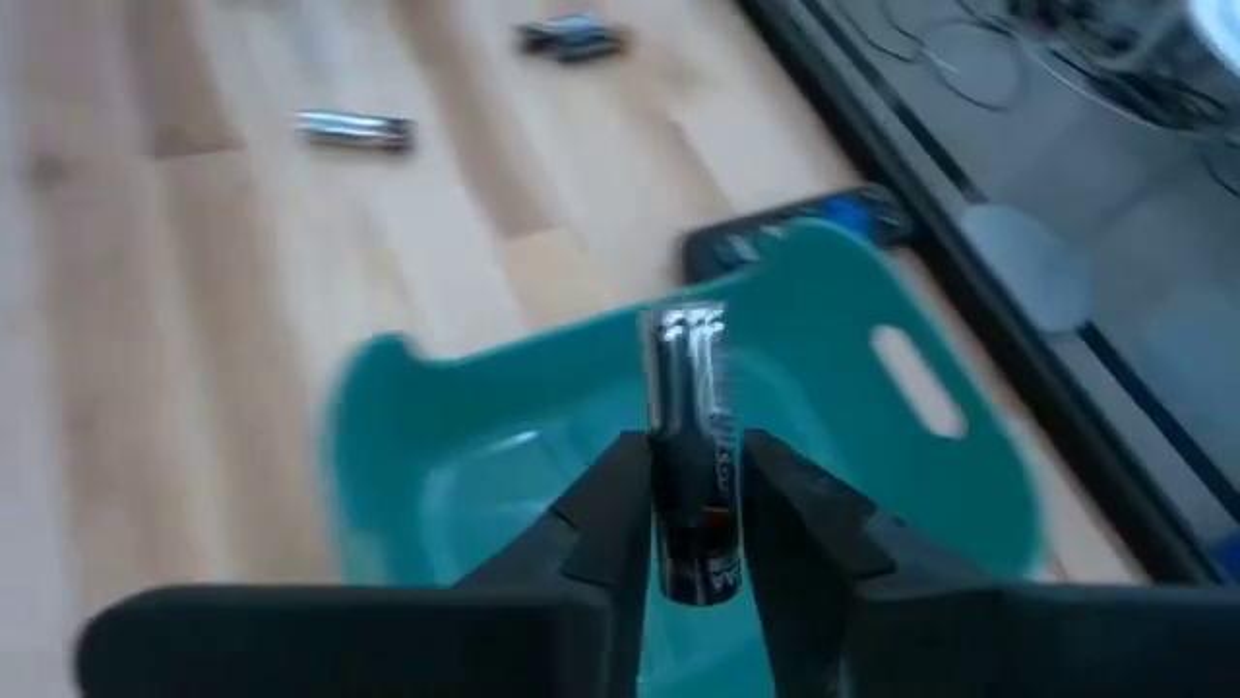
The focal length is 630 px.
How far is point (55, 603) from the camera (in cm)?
19.7
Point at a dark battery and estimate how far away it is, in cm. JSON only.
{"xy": [690, 456], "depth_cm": 9.5}
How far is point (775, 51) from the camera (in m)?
0.411
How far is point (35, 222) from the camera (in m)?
0.254
